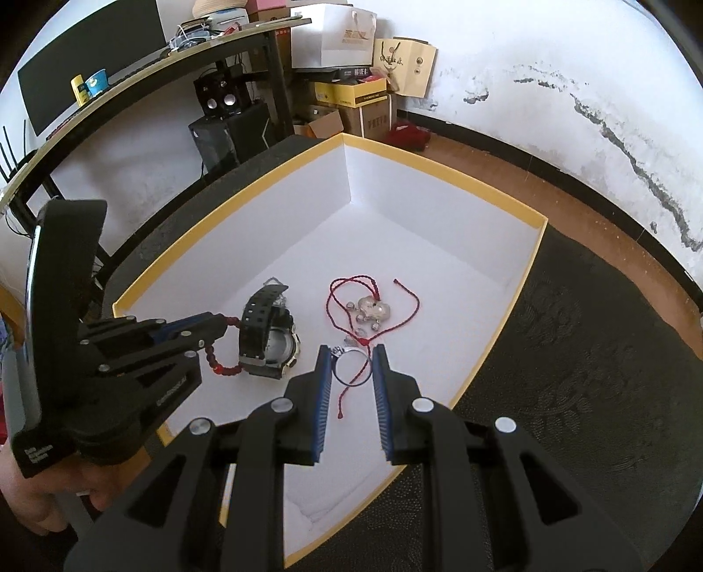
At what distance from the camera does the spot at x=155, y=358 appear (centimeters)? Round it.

It's 11 centimeters away.

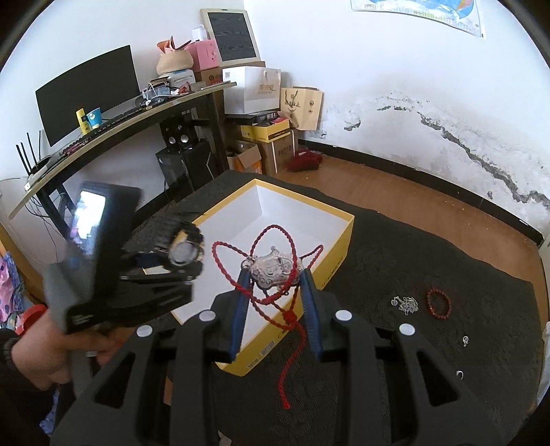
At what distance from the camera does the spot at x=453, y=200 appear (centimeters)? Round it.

It's 115 centimeters away.

